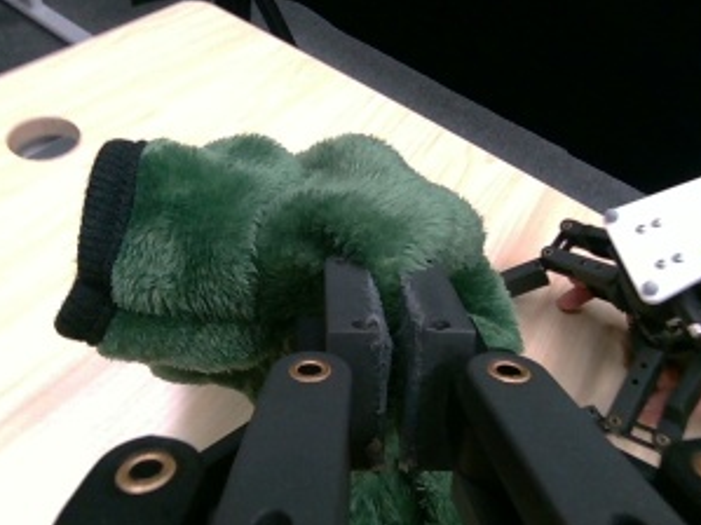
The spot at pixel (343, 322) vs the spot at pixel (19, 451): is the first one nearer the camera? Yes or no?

Yes

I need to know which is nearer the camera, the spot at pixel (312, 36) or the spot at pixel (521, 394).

The spot at pixel (521, 394)

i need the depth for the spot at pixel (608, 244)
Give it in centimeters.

Approximately 32.3 centimetres

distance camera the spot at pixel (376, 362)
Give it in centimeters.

Approximately 8.0 centimetres

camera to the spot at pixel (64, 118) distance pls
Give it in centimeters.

Approximately 38.9 centimetres

